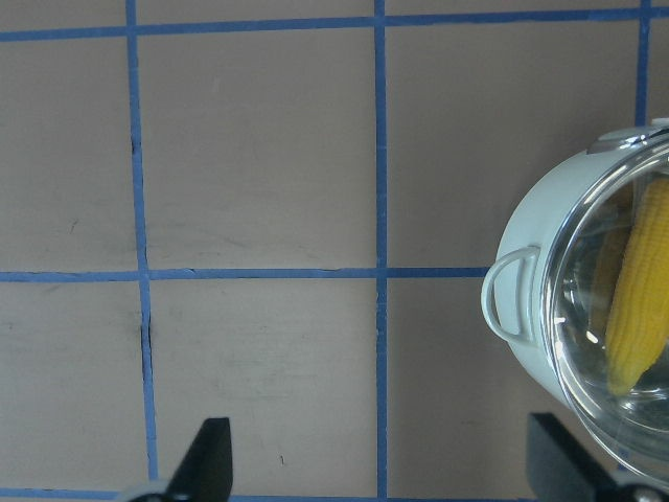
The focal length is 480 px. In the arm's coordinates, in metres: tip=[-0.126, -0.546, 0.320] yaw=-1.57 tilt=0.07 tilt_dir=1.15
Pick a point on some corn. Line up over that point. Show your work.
Corn: pixel (643, 294)
Where the gripper would land: (370, 285)
Offset right in the image ≈ 0.214 m
Offset up in the image ≈ 0.007 m
Image right, in the arm's axes = (cos(yaw), sin(yaw)) = (cos(-1.57), sin(-1.57)) = (0.001, -1.000)
Image up, in the arm's axes = (-sin(yaw), cos(yaw)) = (1.000, 0.001)
Move = offset right × image right + offset up × image up = 0.214 × (0.001, -1.000) + 0.007 × (1.000, 0.001) = (0.007, -0.214) m
Target = tip + move = (-0.126, -0.546) + (0.007, -0.214) = (-0.119, -0.760) m
Distance to move = √(0.007² + (-0.214)²) = 0.214 m
Lined up to begin with (within 0.02 m)? 0.214 ≥ 0.02, so no
